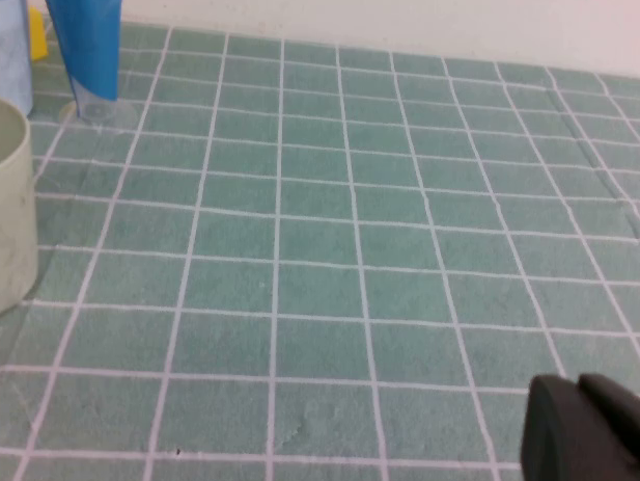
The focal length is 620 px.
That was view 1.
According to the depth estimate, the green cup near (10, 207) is 27.0 cm from the camera.
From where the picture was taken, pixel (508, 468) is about 28.3 cm away.
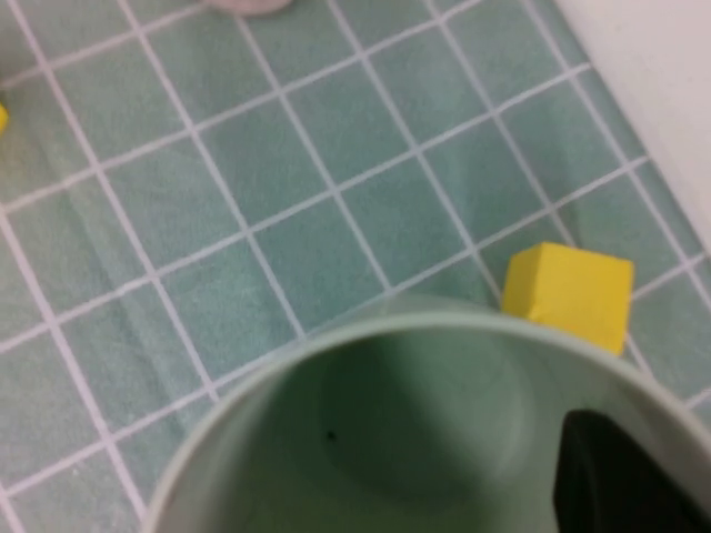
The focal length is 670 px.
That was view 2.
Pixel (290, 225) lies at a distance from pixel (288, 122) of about 4.8 cm.
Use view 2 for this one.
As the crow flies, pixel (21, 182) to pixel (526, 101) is 22.6 cm.
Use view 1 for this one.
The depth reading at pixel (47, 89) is 46.6 cm.
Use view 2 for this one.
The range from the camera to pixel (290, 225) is 28.8 cm.
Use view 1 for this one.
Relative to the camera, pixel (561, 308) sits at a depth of 36.6 cm.
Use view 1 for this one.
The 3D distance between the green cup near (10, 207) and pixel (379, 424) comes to 18.9 cm.
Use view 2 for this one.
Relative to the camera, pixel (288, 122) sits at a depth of 29.8 cm.
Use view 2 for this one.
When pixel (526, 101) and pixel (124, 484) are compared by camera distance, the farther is pixel (526, 101).
